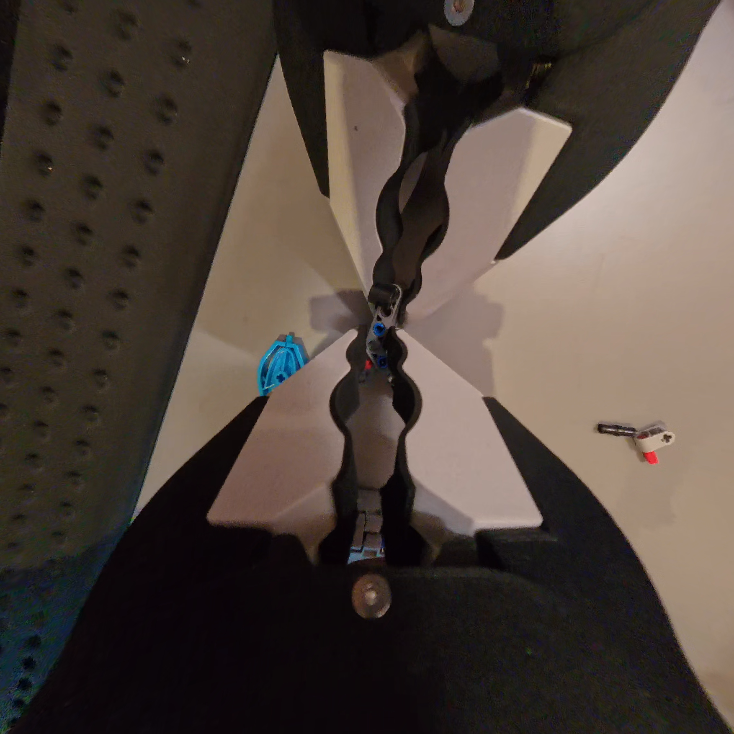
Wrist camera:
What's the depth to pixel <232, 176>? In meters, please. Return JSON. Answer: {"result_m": 0.161}
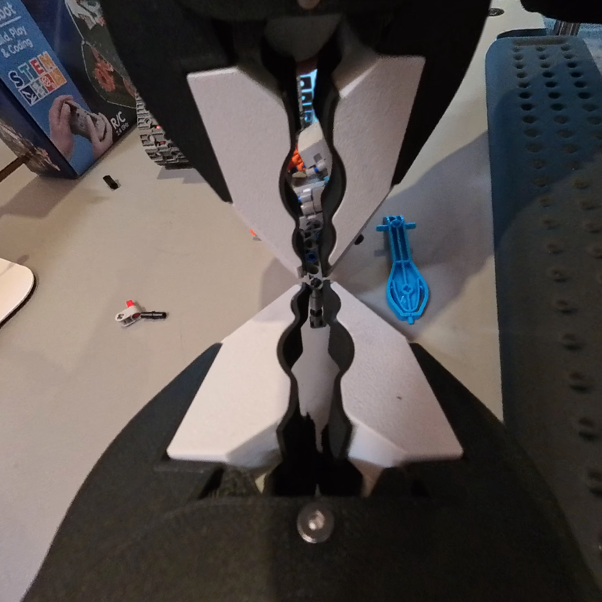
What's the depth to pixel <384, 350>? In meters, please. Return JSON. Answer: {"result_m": 0.089}
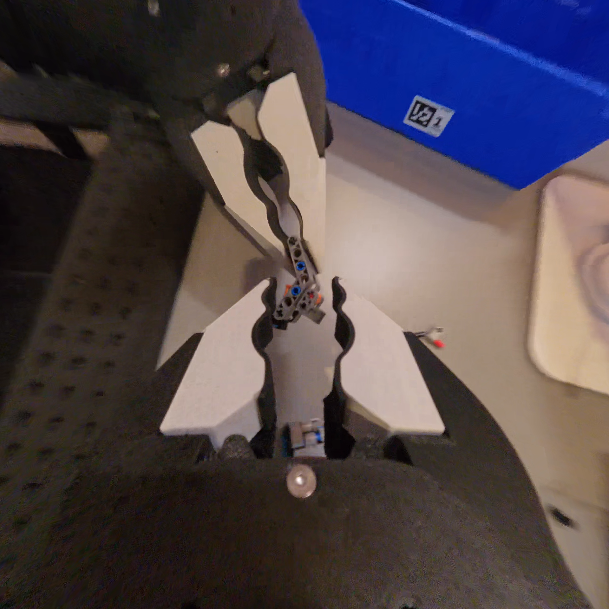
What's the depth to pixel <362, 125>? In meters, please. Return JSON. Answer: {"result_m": 0.288}
